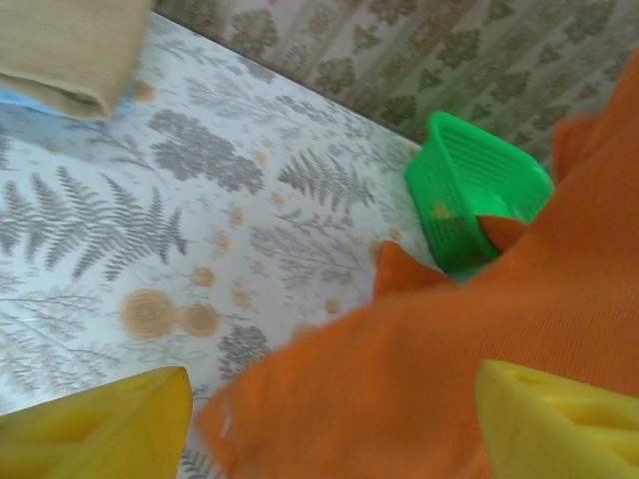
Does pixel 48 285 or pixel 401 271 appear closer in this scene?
pixel 48 285

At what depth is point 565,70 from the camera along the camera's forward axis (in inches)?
25.80

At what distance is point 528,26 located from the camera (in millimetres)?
578

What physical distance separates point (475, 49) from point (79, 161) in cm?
57.1

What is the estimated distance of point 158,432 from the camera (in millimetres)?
79

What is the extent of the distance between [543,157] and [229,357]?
83.1 cm

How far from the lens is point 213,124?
0.44 metres

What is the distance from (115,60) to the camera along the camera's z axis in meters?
0.28

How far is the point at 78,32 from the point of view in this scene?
273mm

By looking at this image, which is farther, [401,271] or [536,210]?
[536,210]

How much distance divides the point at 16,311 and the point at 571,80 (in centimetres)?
83.3

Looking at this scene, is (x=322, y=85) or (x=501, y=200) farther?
(x=501, y=200)

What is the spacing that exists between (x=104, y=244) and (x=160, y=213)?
0.06 m

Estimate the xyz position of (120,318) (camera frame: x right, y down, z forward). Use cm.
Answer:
(-14.9, 5.8, 28.4)

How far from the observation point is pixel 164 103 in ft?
1.34

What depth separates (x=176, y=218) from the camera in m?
0.35

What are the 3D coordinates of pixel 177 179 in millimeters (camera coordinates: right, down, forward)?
(-140, -59, 373)

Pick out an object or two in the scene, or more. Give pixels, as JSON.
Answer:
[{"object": "trousers", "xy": [419, 370]}]
